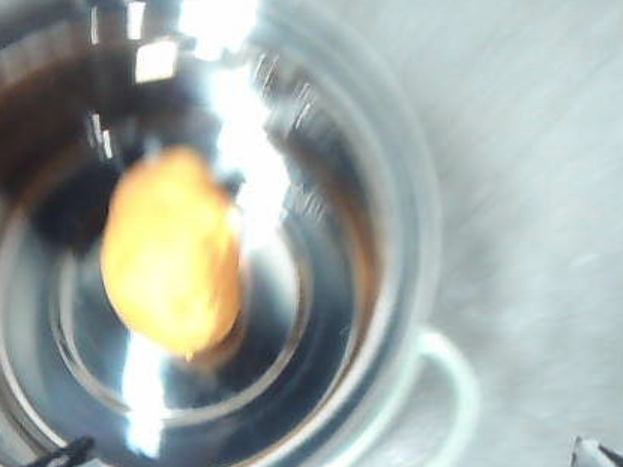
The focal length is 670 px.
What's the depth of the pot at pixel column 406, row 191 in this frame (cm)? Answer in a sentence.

Along the camera's viewing axis, the pot at pixel column 406, row 191 is 28.1 centimetres out.

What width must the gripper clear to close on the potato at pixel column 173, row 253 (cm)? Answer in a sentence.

The real-world width of the potato at pixel column 173, row 253 is close to 6.4 centimetres.

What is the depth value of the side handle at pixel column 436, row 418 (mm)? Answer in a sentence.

From where the picture was taken, the side handle at pixel column 436, row 418 is about 392 millimetres away.

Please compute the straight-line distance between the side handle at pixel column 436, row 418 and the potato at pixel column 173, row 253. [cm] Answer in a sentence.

The side handle at pixel column 436, row 418 and the potato at pixel column 173, row 253 are 18.1 centimetres apart.

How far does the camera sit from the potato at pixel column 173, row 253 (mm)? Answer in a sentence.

The distance from the camera to the potato at pixel column 173, row 253 is 298 millimetres.

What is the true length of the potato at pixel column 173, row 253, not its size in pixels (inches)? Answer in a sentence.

Physically, the potato at pixel column 173, row 253 is about 3.9 inches in length.

